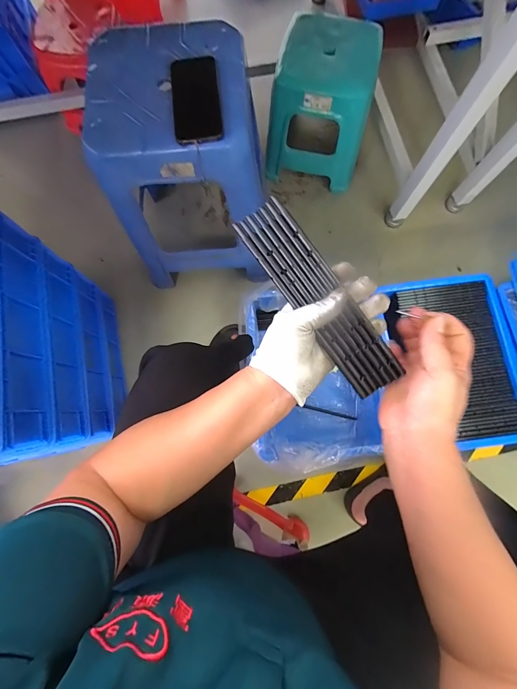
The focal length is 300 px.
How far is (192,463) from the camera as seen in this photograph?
0.945 feet

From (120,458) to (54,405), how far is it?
1.049 ft

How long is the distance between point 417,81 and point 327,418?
3.837 ft

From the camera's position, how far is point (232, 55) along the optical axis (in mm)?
494

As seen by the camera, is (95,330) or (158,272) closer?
(95,330)

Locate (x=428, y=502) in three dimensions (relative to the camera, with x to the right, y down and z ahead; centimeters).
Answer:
(15.0, 13.9, 26.2)

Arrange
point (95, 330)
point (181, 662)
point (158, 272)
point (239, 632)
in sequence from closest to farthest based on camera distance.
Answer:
point (181, 662) → point (239, 632) → point (95, 330) → point (158, 272)

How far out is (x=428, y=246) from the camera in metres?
0.910

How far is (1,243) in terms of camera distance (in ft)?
1.547

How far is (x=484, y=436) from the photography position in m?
0.685

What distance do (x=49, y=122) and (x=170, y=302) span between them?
725mm

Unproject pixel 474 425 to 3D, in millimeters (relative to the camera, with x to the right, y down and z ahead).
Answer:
(503, 188, 691)

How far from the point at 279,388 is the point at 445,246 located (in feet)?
2.975

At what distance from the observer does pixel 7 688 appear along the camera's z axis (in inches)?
5.37

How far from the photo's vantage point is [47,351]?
532 mm

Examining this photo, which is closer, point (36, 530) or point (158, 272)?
point (36, 530)

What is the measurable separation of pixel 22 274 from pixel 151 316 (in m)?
0.391

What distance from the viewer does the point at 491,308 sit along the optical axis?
0.740m

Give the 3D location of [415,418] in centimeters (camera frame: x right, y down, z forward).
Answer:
(14.1, 6.6, 26.6)

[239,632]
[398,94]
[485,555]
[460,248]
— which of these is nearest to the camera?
[239,632]

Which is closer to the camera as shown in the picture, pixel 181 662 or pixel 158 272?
pixel 181 662

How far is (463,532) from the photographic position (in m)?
0.253

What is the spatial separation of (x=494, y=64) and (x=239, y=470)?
0.933 m
